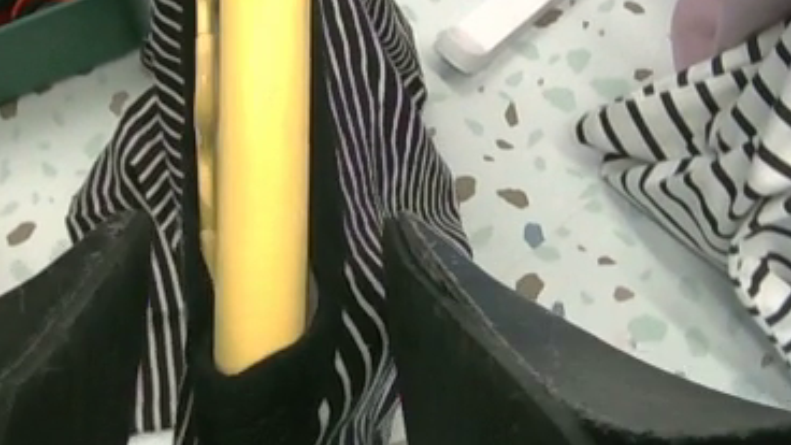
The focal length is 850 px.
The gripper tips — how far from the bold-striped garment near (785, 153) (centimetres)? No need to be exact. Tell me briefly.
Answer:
33 cm in a straight line.
